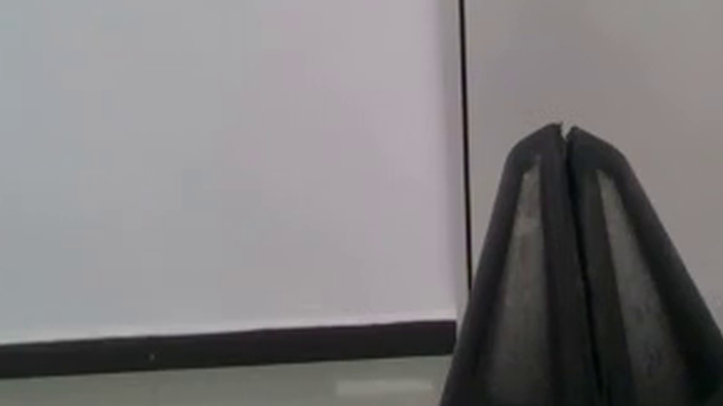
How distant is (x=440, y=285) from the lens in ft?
3.63

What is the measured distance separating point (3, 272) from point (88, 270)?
0.10 metres

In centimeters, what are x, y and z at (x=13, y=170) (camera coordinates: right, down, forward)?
(-37.7, -3.7, 97.7)

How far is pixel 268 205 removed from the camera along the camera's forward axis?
1.00 m

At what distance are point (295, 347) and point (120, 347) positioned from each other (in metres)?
0.23

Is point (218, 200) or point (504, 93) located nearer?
point (504, 93)

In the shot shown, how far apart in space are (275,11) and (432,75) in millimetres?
166

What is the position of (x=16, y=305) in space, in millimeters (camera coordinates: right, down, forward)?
(-439, 132, 1150)

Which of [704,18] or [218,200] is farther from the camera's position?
[218,200]

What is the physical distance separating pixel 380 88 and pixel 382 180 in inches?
5.37

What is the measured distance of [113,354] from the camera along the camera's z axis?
1.20 m

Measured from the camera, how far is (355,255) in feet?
3.49

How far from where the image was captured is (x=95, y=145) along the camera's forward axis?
0.95 m

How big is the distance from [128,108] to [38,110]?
9.0 centimetres

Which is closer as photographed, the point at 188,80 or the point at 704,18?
the point at 704,18

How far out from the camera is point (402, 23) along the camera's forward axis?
81.4 cm

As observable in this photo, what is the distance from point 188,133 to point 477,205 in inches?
19.07

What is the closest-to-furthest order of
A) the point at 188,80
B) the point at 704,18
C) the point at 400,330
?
1. the point at 704,18
2. the point at 188,80
3. the point at 400,330

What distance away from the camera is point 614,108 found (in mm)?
489

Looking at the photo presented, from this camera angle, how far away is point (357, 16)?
0.81 meters

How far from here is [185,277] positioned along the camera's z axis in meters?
1.10

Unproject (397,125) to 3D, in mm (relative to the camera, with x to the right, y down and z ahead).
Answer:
(42, -86, 910)

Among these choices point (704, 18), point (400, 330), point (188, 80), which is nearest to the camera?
point (704, 18)
